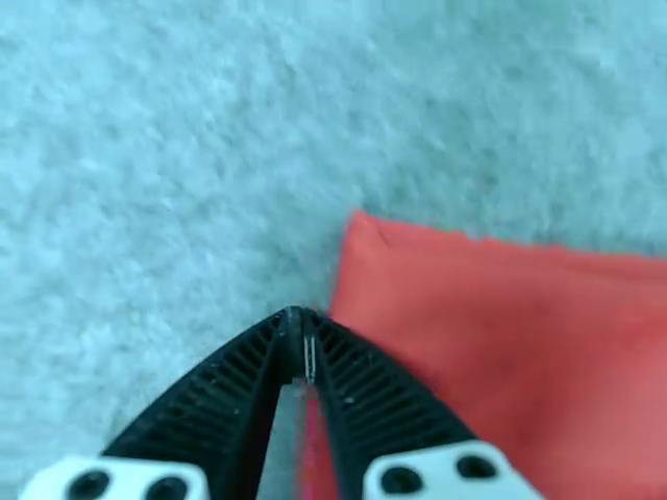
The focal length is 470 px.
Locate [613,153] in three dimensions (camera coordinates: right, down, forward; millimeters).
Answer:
(79, -24, 128)

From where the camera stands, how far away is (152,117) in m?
0.109

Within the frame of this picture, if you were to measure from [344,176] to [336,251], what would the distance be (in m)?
0.019

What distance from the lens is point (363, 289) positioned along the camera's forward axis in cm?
11.6

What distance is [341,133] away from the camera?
0.116 meters

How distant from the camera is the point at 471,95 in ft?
0.395

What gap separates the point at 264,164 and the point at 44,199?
0.165 feet

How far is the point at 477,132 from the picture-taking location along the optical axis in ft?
0.398

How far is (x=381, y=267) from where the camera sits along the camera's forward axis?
11.6cm

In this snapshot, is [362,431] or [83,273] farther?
[83,273]

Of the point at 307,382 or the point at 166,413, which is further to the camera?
the point at 307,382

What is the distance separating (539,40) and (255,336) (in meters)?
0.103

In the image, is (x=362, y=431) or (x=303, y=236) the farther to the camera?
(x=303, y=236)

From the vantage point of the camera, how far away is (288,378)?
116 mm

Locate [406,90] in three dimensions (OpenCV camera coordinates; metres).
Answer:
(0.021, -0.038, 0.118)

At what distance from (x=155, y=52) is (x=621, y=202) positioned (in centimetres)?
12.5

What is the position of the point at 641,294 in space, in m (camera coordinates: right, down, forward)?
(0.084, 0.013, 0.125)

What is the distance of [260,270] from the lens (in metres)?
0.116

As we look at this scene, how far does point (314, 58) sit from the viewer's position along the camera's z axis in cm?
11.3

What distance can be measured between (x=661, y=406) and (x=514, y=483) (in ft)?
0.282

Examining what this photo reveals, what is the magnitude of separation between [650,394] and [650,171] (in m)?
0.061
